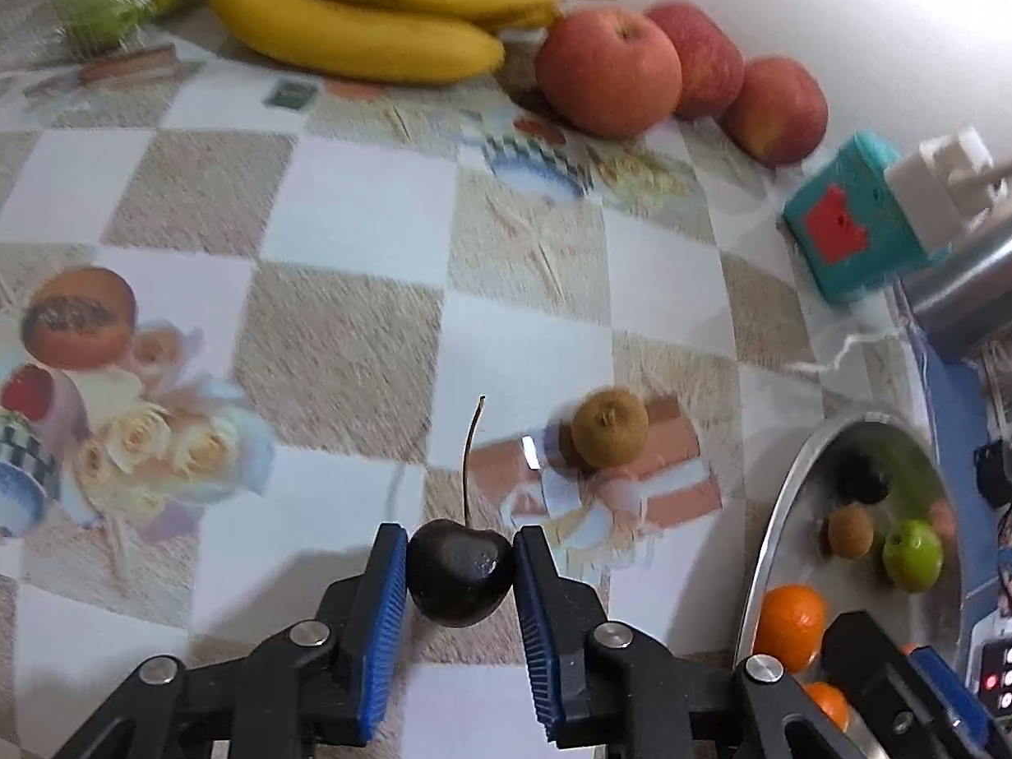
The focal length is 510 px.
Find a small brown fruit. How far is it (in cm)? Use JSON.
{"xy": [607, 431], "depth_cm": 14.9}
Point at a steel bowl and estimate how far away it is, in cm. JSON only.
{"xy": [774, 533], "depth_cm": 14.2}
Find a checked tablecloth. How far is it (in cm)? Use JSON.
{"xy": [356, 221], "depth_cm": 17.0}
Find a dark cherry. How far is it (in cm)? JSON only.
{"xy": [459, 582], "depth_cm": 11.0}
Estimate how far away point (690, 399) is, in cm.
18.5
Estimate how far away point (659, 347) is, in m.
0.19
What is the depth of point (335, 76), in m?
0.20
